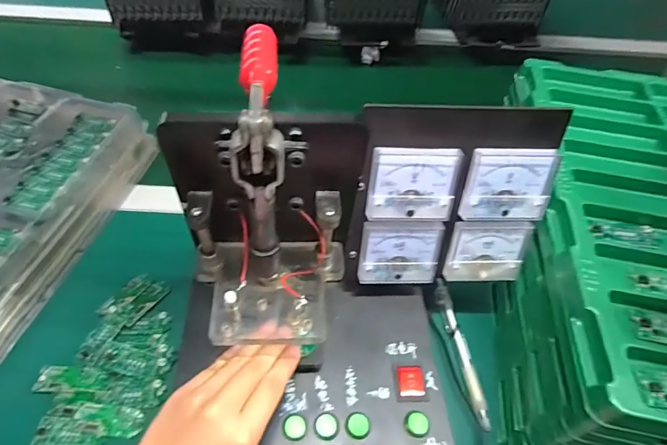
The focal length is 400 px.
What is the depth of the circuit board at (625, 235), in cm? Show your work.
Opposite edges: (588, 229), (661, 238)
True span across the view: about 6.0 cm
Span in the image = sqrt((661 - 588)^2 + (238 - 229)^2) = 74 px
Distance from the camera = focal length * true span / span in the image = 400 * 6.0 / 74 = 32.4 cm
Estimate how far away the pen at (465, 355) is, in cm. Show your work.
Opposite edges: (436, 280), (488, 431)
True span across the view: about 15.7 cm
Span in the image = sqrt((488 - 436)^2 + (431 - 280)^2) = 160 px
Distance from the camera = focal length * true span / span in the image = 400 * 15.7 / 160 = 39.2 cm
